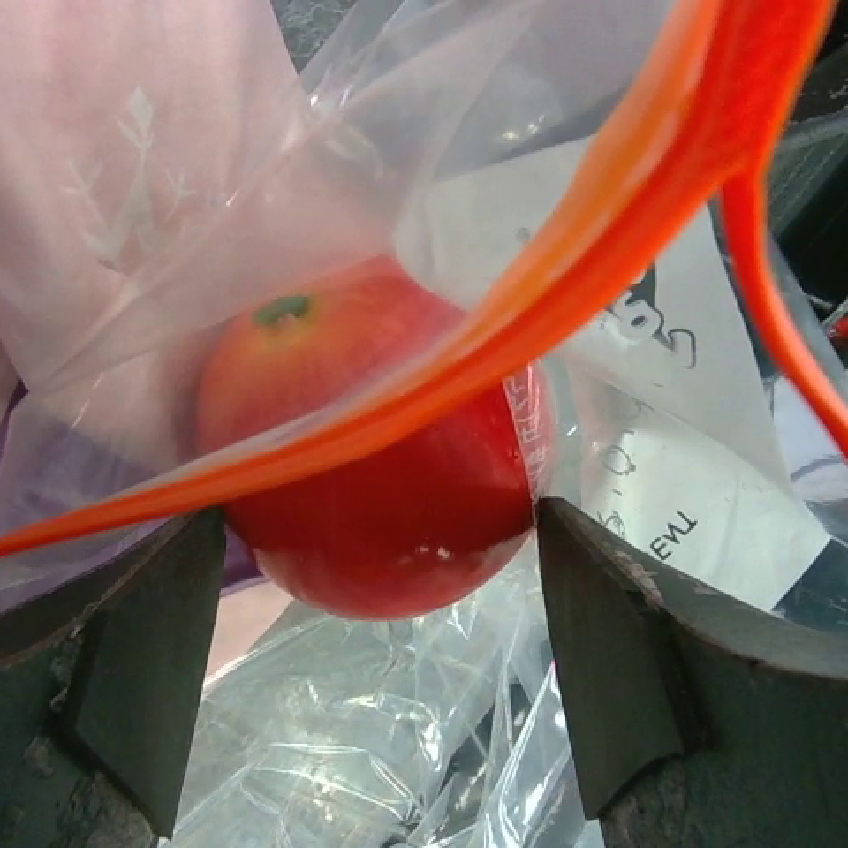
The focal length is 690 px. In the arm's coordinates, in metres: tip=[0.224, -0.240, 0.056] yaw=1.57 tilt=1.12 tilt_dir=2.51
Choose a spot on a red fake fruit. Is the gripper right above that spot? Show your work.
Red fake fruit: pixel (391, 534)
Spot straight below the gripper: (378, 511)
Gap right in the image ≈ -0.014 m
Gap up in the image ≈ 0.000 m
Image right, in the arm's axes = (cos(yaw), sin(yaw)) = (cos(1.57), sin(1.57)) = (0.001, 1.000)
Image up, in the arm's axes = (-sin(yaw), cos(yaw)) = (-1.000, 0.001)
Move = gap right × image right + gap up × image up = -0.014 × (0.001, 1.000) + 0.000 × (-1.000, 0.001) = (0.000, -0.014) m
Goal = tip + move = (0.224, -0.240) + (0.000, -0.014) = (0.224, -0.254) m
Distance to move = √(0.000² + (-0.014)²) = 0.014 m
Lined up (within 0.02 m)? 0.014 < 0.02, so yes
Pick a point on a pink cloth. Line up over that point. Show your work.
Pink cloth: pixel (11, 149)
Spot straight below the gripper: (378, 511)
Gap right in the image ≈ -0.073 m
Gap up in the image ≈ 0.059 m
Image right, in the arm's axes = (cos(yaw), sin(yaw)) = (cos(1.57), sin(1.57)) = (0.001, 1.000)
Image up, in the arm's axes = (-sin(yaw), cos(yaw)) = (-1.000, 0.001)
Move = gap right × image right + gap up × image up = -0.073 × (0.001, 1.000) + 0.059 × (-1.000, 0.001) = (-0.059, -0.073) m
Goal = tip + move = (0.224, -0.240) + (-0.059, -0.073) = (0.165, -0.313) m
Distance to move = √((-0.059)² + (-0.073)²) = 0.094 m
Already lined up (within 0.02 m)? 0.094 ≥ 0.02, so no
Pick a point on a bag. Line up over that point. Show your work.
Bag: pixel (108, 463)
Spot straight below the gripper: (378, 511)
Gap right in the image ≈ -0.040 m
Gap up in the image ≈ 0.012 m
Image right, in the arm's axes = (cos(yaw), sin(yaw)) = (cos(1.57), sin(1.57)) = (0.001, 1.000)
Image up, in the arm's axes = (-sin(yaw), cos(yaw)) = (-1.000, 0.001)
Move = gap right × image right + gap up × image up = -0.040 × (0.001, 1.000) + 0.012 × (-1.000, 0.001) = (-0.012, -0.040) m
Goal = tip + move = (0.224, -0.240) + (-0.012, -0.040) = (0.212, -0.280) m
Distance to move = √((-0.012)² + (-0.040)²) = 0.042 m
Already lined up (within 0.02 m)? 0.042 ≥ 0.02, so no
